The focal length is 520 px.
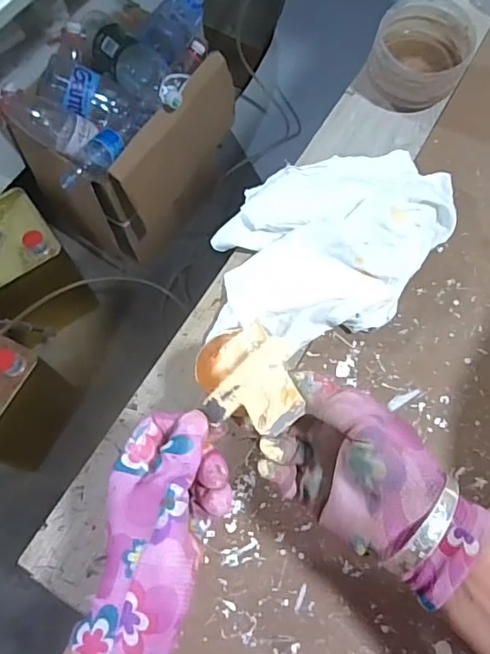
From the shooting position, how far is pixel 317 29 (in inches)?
57.41

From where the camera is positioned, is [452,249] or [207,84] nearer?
[452,249]

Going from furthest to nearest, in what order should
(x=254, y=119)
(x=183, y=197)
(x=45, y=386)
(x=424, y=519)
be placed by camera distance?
(x=254, y=119), (x=183, y=197), (x=45, y=386), (x=424, y=519)

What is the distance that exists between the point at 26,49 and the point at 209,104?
42.2 centimetres

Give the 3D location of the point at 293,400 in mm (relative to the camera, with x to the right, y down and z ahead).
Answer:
(29, 43, 309)

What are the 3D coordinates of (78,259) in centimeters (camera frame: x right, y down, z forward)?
(-51.5, -20.9, 163.5)

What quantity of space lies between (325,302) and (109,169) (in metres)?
0.805

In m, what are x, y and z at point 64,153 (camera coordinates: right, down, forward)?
(-0.391, -0.375, 1.149)

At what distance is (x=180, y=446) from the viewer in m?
0.321

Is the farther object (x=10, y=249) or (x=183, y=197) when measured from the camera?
(x=183, y=197)

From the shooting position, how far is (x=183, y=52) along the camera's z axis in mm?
1231

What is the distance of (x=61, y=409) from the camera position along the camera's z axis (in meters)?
1.217

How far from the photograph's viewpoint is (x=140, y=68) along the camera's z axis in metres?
1.204

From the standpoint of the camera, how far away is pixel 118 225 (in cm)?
127.5

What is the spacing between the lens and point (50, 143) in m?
1.161

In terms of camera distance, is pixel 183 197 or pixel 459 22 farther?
pixel 183 197

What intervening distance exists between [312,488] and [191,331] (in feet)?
0.690

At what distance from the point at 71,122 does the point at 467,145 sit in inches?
34.93

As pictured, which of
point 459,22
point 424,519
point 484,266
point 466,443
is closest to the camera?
point 424,519

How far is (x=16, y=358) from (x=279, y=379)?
3.133 feet

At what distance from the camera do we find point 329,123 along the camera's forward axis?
58.7 cm

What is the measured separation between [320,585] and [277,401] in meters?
0.173

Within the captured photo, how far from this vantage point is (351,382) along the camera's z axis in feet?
1.500
